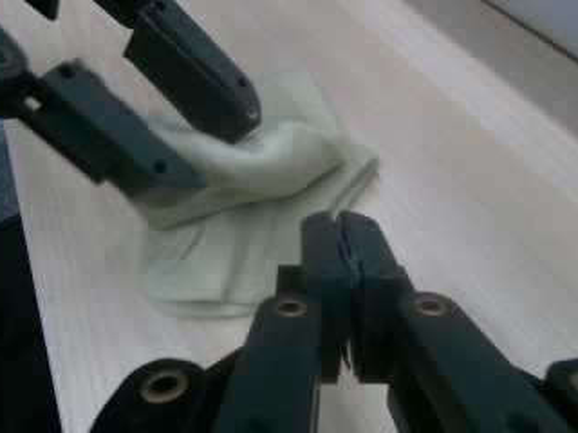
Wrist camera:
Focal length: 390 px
Measured from the camera, the cloth located at (279, 154) is 13.6 centimeters away.
Pixel (322, 177) sits 15.7 centimeters from the camera.
The actual distance between the cloth located at (279, 154) and pixel (226, 257) is close to 4.3 centimeters.
The actual distance between pixel (279, 239) and pixel (322, 177) is close to 3.1 centimeters.
Pixel (226, 257) has a depth from the camera of 14.8 centimeters.
Measured from the camera, pixel (371, 403) is 11.9 centimeters away.
The distance separating pixel (528, 208) and pixel (504, 336) is roughly 5.0 centimeters.
In this photo, of pixel (528, 208) and pixel (504, 336), the one closer to the camera is pixel (504, 336).
